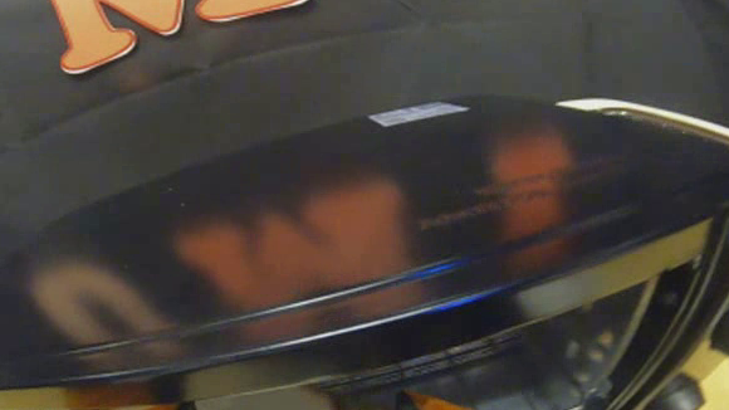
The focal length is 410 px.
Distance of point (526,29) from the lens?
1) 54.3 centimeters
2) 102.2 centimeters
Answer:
1
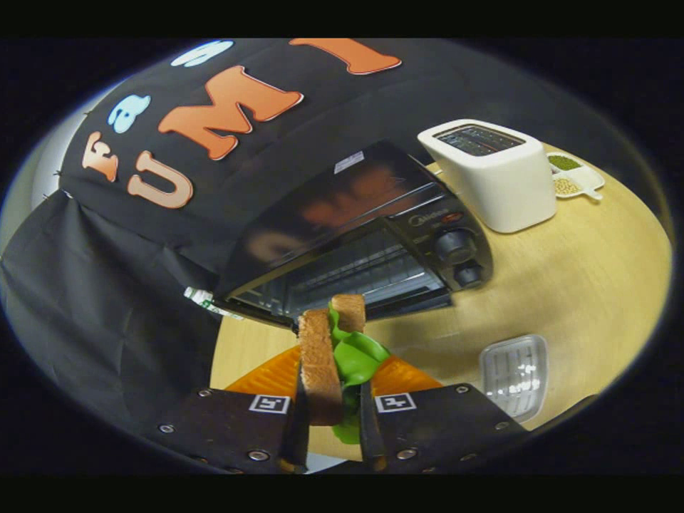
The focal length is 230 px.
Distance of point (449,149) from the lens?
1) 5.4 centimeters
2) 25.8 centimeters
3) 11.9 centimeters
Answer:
2
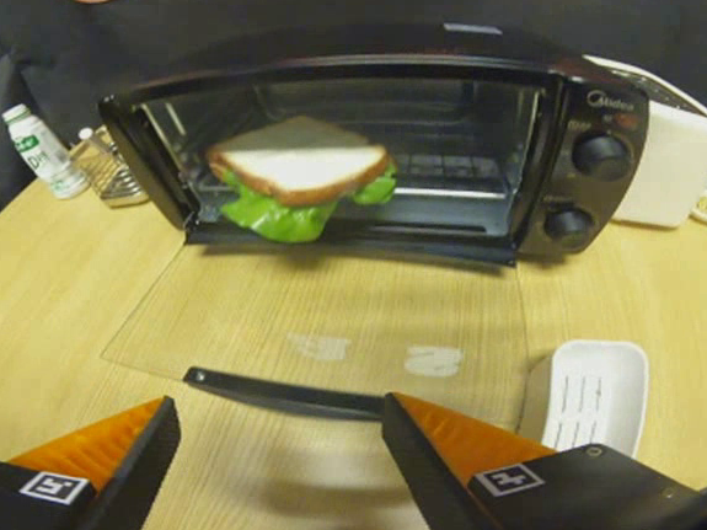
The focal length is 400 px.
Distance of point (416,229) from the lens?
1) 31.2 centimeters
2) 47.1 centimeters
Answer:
1
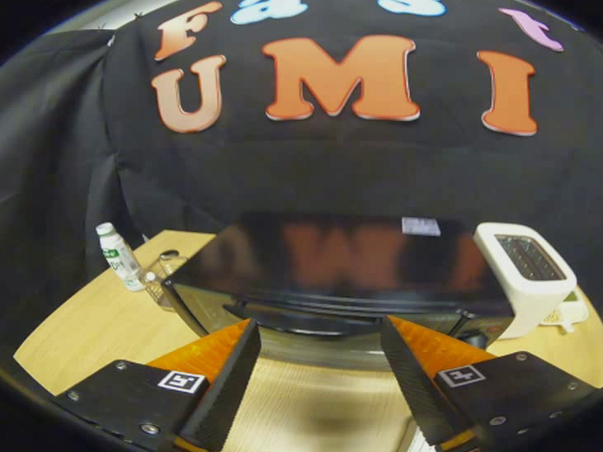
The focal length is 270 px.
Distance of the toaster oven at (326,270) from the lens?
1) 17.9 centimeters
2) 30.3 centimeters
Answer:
2
